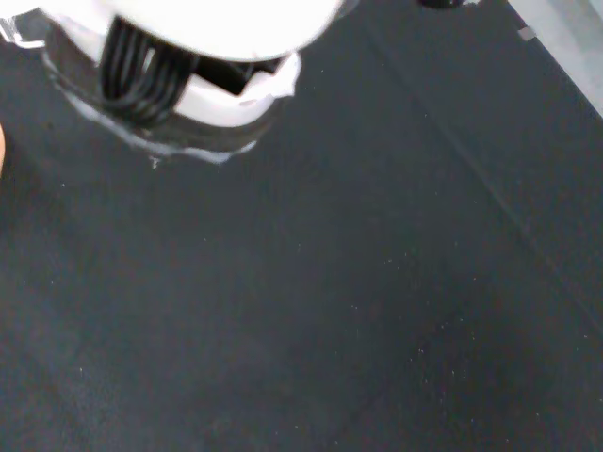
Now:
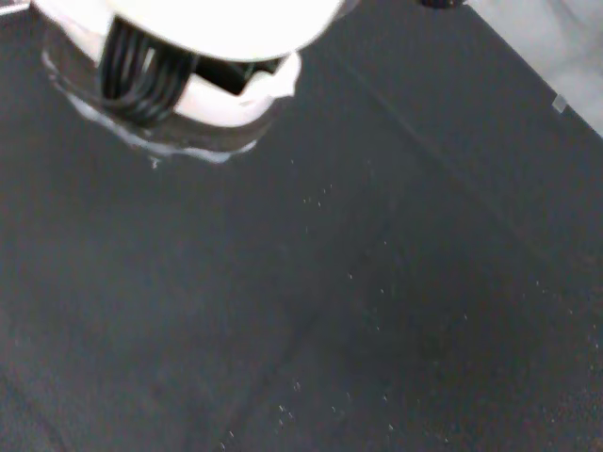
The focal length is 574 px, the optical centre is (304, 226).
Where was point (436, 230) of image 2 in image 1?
[519, 315]
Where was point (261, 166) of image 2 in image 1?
[348, 221]
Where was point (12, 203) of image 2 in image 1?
[104, 227]
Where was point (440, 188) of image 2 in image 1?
[528, 271]
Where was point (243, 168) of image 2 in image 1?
[330, 221]
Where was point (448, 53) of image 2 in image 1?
[549, 128]
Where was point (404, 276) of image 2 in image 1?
[480, 361]
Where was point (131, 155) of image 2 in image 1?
[223, 194]
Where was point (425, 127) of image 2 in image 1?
[518, 203]
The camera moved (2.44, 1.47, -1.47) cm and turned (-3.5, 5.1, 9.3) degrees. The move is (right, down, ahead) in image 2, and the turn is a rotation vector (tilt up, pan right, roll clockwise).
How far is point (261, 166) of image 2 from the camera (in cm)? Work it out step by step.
Same point in image 1: (348, 221)
Lens distortion: small
Without the rotation = (348, 221) rotated by (3.5, -5.1, -9.3) degrees = (293, 183)
Shift in x = 293 − 261 = 32 px
Pixels from centre = 293 − 304 = -11 px
Depth = (focal length × move right − pixels from centre × move ahead) / shift = (574 × 2.44 − (-11) × (-1.47)) / 32 = (1400.56 − 16.17) / 32 = 1384.39 / 32 = 43.3 cm
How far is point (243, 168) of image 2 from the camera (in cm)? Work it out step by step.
Same point in image 1: (330, 221)
Lens distortion: small
Without the rotation = (330, 221) rotated by (3.5, -5.1, -9.3) degrees = (275, 186)
Shift in x = 275 − 243 = 32 px
Pixels from centre = 275 − 304 = -29 px
Depth = (focal length × move right − pixels from centre × move ahead) / shift = (574 × 2.44 − (-29) × (-1.47)) / 32 = (1400.56 − 42.63) / 32 = 1357.93 / 32 = 42.4 cm
